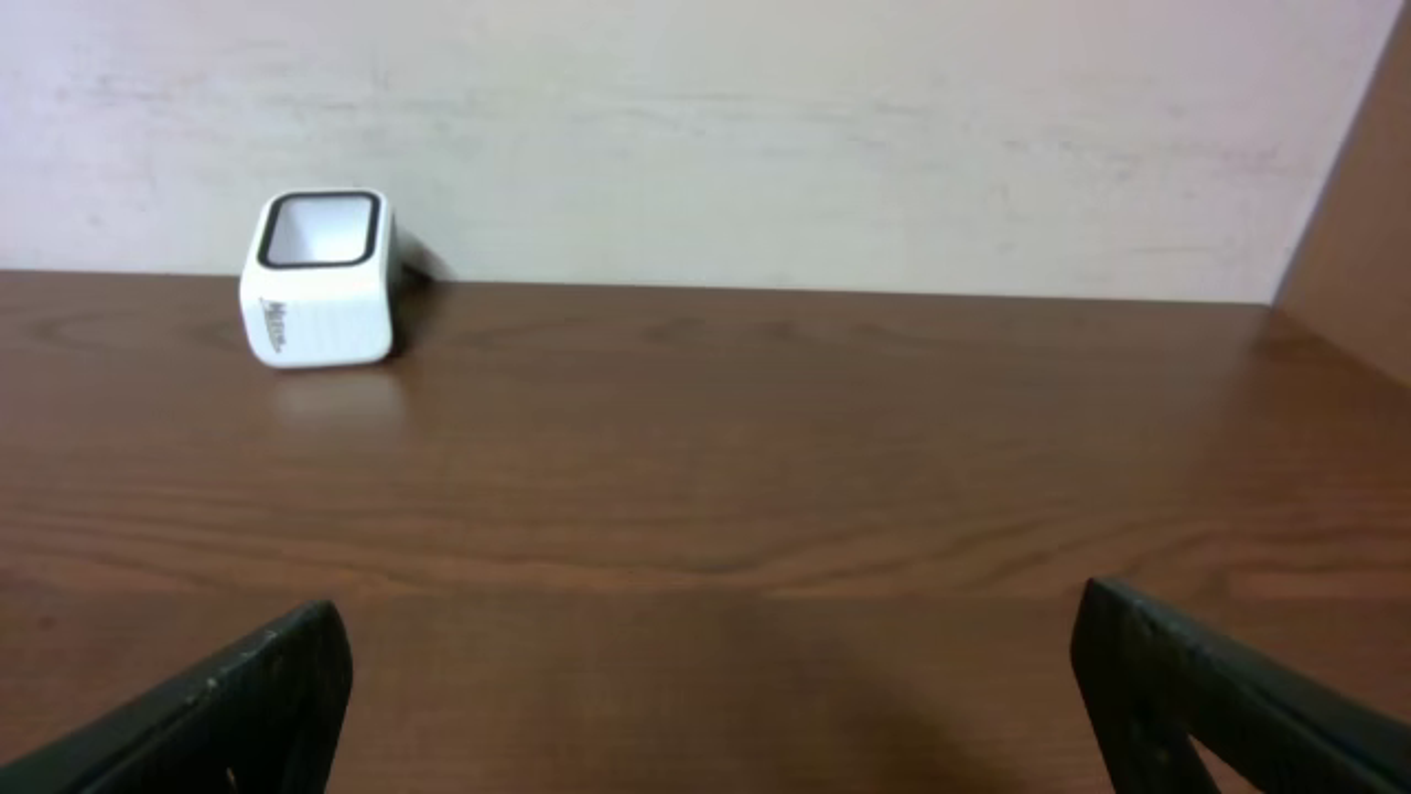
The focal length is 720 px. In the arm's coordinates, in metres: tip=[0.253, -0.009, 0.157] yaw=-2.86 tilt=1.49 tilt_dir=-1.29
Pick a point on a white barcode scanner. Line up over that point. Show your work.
White barcode scanner: at (320, 274)
Going straight down, the gripper lands: below the image
Gap right in the image ≈ -0.241 m
Gap up in the image ≈ 0.362 m
Image right, in the arm's axes = (cos(yaw), sin(yaw)) = (cos(-2.86), sin(-2.86)) = (-0.961, -0.278)
Image up, in the arm's axes = (-sin(yaw), cos(yaw)) = (0.278, -0.961)
Move = gap right × image right + gap up × image up = -0.241 × (-0.961, -0.278) + 0.362 × (0.278, -0.961) = (0.332, -0.281) m
New position = tip + move = (0.253, -0.009) + (0.332, -0.281) = (0.585, -0.290) m
Distance to move = √(0.332² + (-0.281)²) = 0.435 m
Lined up before moving (within 0.02 m)? 0.435 ≥ 0.02, so no
